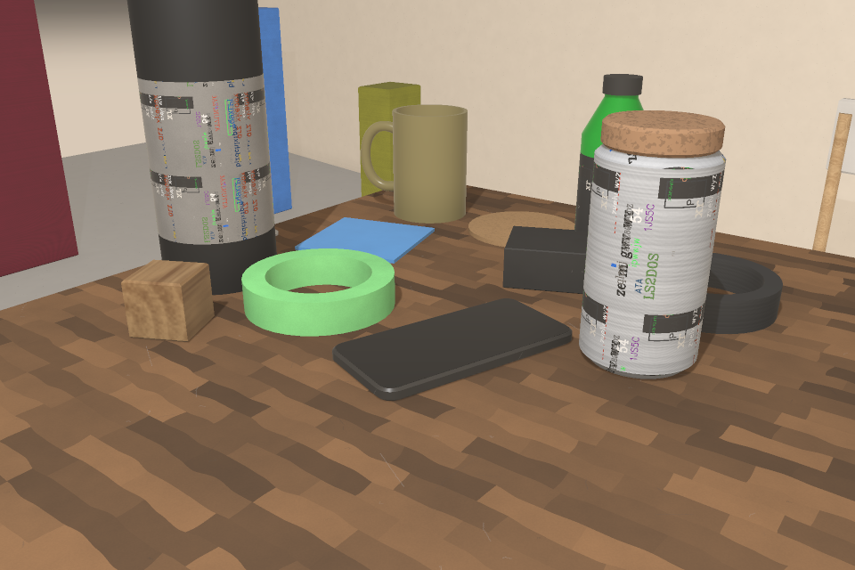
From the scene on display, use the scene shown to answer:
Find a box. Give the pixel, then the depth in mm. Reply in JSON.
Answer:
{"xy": [545, 259], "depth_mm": 577}

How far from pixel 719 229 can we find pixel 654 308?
9.045 feet

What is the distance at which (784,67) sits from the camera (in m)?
2.665

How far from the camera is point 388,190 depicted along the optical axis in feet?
2.561

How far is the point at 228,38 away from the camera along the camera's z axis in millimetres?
522

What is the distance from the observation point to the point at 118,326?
20.76 inches

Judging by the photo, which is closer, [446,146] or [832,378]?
[832,378]

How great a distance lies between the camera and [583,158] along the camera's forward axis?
2.032 ft

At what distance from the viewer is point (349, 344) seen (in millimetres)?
484

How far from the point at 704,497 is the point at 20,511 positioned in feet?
1.012

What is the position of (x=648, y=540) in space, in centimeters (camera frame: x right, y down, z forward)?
(9.4, 10.8, 32.8)

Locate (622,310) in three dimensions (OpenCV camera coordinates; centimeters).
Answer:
(11.2, 1.4, 44.3)

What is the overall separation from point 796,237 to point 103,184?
3548 millimetres

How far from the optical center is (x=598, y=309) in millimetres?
455

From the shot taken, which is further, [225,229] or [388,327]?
[225,229]

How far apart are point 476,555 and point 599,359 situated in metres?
0.179

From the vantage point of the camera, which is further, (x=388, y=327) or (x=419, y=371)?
(x=388, y=327)

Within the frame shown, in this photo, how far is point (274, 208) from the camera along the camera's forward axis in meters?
3.826
